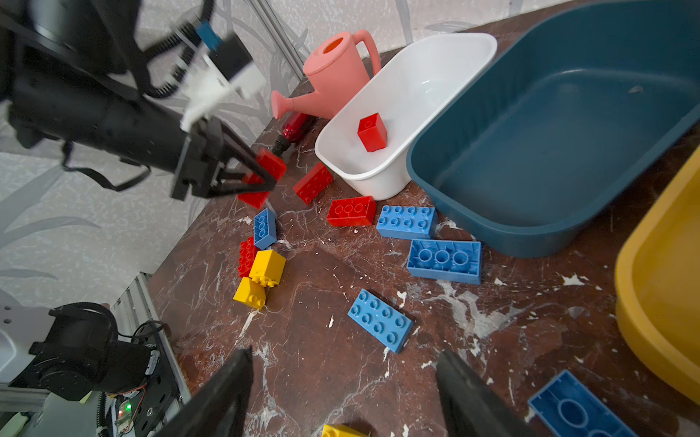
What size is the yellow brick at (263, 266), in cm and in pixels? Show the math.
True size ≈ 4.3 cm
Endpoints: (253, 263), (282, 273)
Size in pixels = √((282 − 253)² + (273 − 263)²) = 31 px
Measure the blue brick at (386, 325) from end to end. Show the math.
True size ≈ 6.2 cm
Endpoints: (353, 303), (406, 338)
Size in pixels = √((406 − 353)² + (338 − 303)²) = 64 px
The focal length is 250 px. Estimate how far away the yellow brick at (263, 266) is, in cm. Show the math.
Depth = focal length × true size ÷ size in pixels = 250 × 4.3 ÷ 31 = 34.7 cm
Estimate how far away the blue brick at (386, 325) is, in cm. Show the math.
Depth = focal length × true size ÷ size in pixels = 250 × 6.2 ÷ 64 = 24.2 cm
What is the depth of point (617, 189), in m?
0.153
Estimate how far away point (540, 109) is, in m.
0.281
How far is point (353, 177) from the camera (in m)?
0.295
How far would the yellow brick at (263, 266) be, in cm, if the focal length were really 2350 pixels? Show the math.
Depth = focal length × true size ÷ size in pixels = 2350 × 4.3 ÷ 31 = 326.0 cm
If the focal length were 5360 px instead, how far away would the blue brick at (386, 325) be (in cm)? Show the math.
Depth = focal length × true size ÷ size in pixels = 5360 × 6.2 ÷ 64 = 519.2 cm
